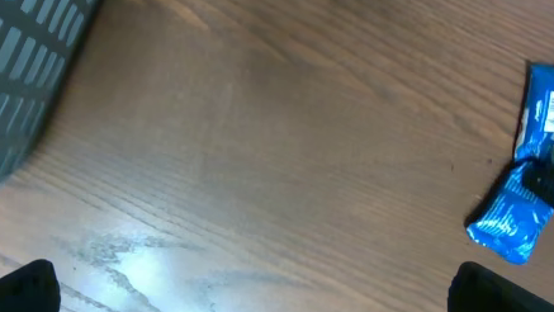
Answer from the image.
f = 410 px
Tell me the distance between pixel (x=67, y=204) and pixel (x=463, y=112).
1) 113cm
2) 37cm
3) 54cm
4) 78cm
2
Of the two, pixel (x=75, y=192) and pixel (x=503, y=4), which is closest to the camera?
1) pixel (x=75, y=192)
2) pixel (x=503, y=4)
1
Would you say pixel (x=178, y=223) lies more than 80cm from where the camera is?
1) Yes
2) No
2
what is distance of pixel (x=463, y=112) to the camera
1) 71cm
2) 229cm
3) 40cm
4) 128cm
3
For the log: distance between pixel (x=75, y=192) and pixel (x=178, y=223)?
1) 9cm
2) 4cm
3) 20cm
1
